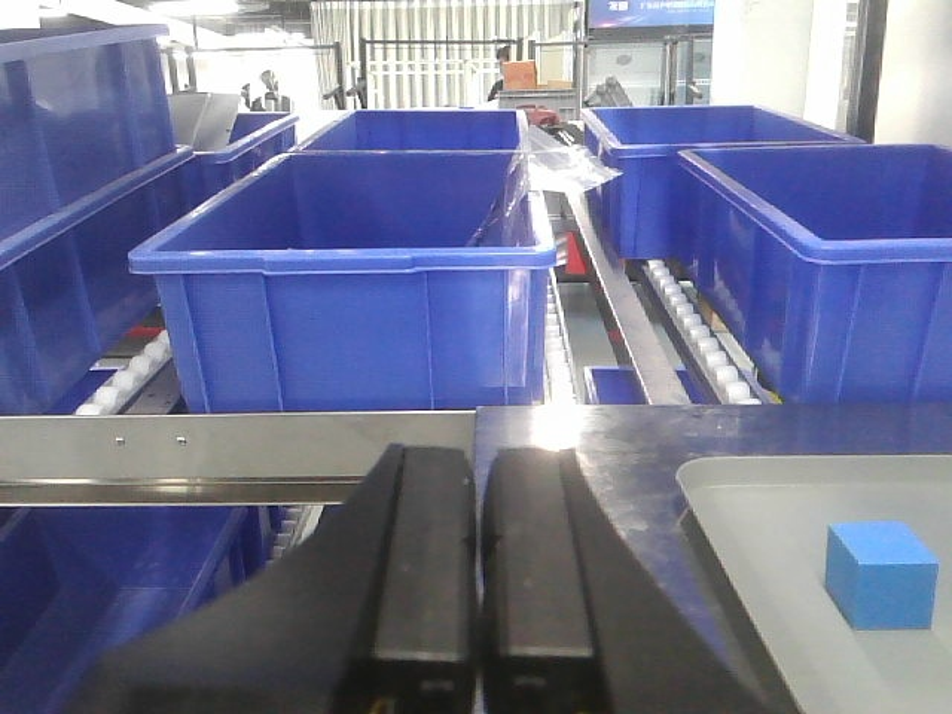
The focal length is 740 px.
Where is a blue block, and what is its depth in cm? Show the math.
Position in the image: (881, 574)
Edges: (881, 521), (881, 629)
Size in pixels = 629 − 521 = 108 px
Real size ≈ 4.9 cm
Distance from the camera = focal length × real size ÷ size in pixels = 740 × 4.9 ÷ 108 = 33.6 cm
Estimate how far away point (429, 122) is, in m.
1.381
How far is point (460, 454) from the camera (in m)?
0.118
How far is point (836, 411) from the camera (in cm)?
58.9
